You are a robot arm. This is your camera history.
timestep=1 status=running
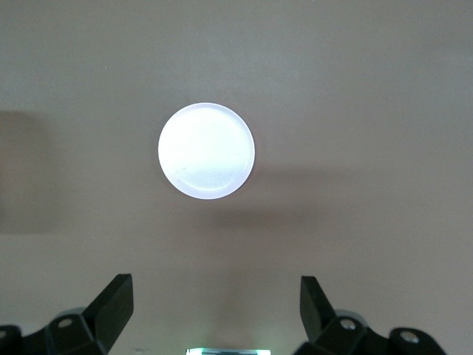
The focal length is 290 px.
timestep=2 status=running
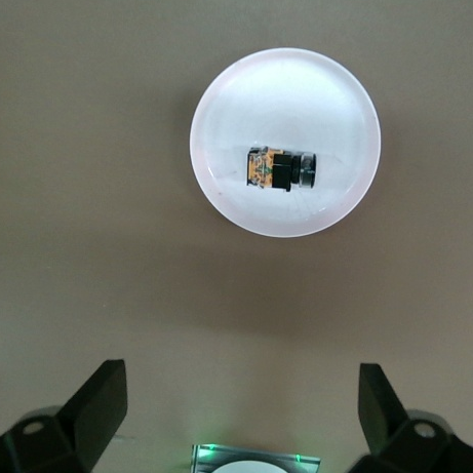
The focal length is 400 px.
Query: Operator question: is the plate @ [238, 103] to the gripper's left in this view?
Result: yes
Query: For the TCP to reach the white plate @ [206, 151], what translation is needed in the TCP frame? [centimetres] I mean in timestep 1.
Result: 4.8 centimeters to the left, 6.7 centimeters up, 40.9 centimeters forward
